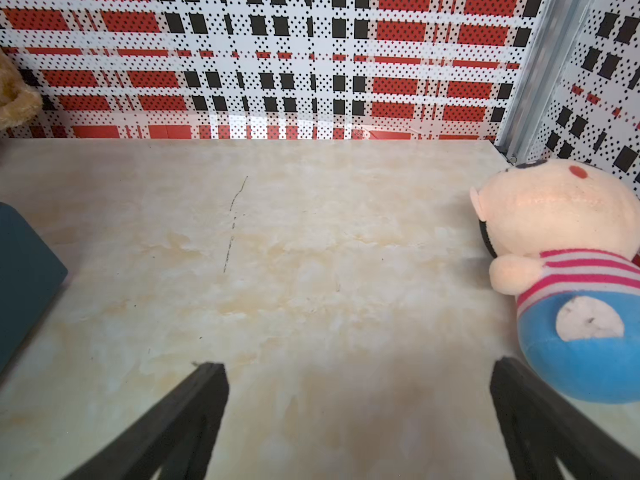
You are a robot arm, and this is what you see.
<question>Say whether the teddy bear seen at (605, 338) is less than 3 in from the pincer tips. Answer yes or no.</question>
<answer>No.</answer>
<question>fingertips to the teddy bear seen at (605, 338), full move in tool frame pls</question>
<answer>5.2 in right, 1.3 in down and 1.9 in forward.</answer>
